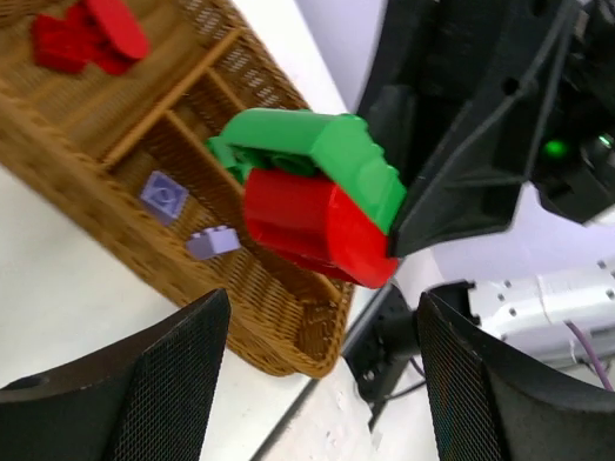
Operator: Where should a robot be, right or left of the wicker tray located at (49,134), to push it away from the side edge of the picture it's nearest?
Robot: left
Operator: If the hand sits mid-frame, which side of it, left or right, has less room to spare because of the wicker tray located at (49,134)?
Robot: left
